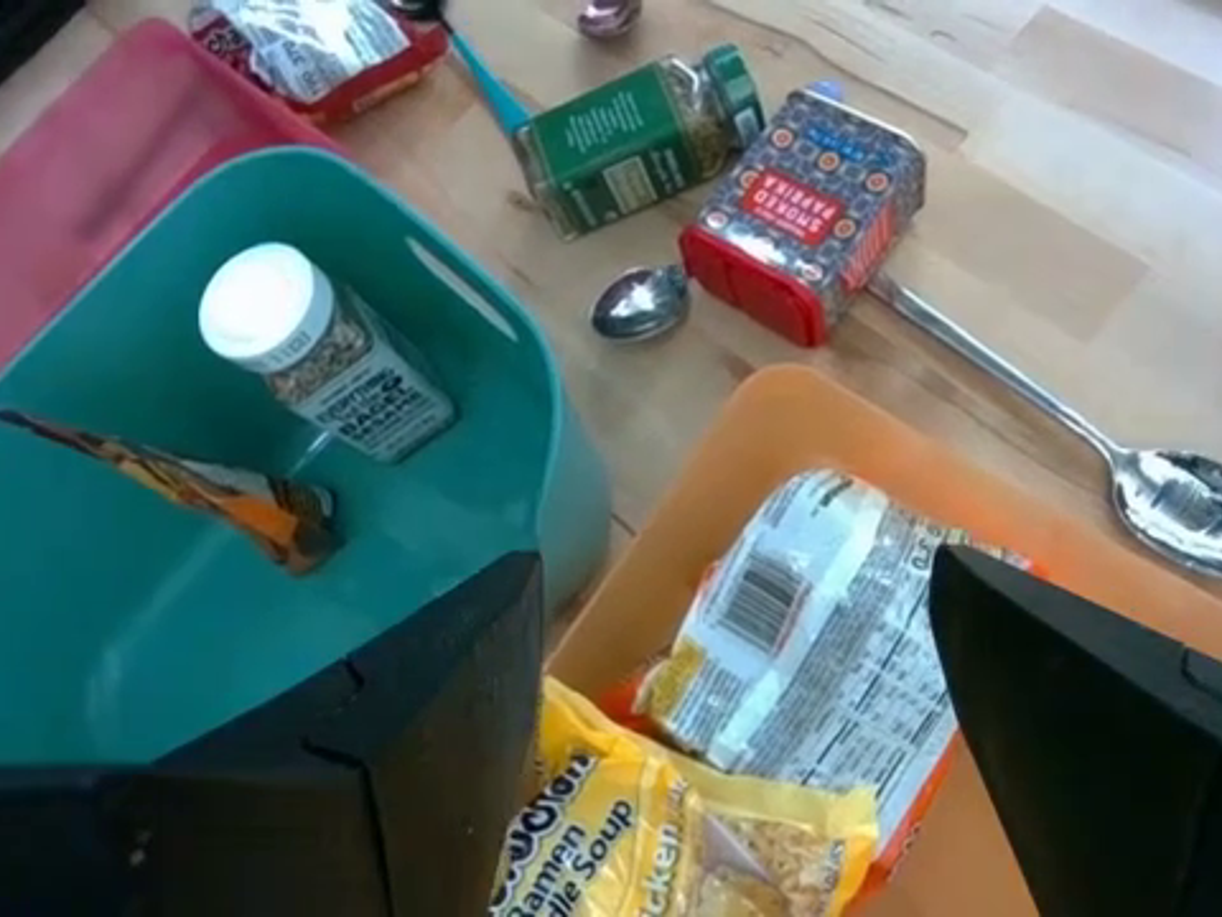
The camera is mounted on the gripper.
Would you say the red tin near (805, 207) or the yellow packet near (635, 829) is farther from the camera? I think the red tin.
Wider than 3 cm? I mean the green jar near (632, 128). yes
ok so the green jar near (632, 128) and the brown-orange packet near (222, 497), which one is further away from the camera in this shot Farther: the green jar
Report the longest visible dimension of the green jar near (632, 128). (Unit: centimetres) It comes to about 10.6 cm.
